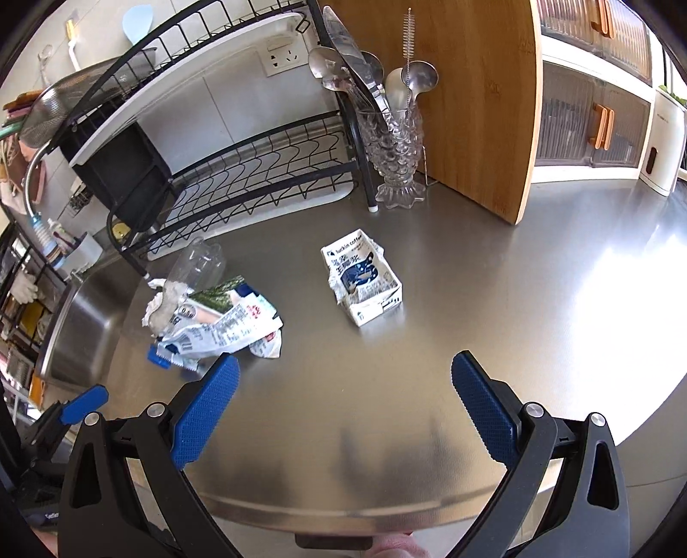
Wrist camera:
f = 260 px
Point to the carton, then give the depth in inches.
x=363, y=279, 9 in

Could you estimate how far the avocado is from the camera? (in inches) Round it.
not in view

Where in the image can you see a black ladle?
no black ladle in view

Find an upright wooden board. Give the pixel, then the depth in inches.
x=477, y=99, 7 in

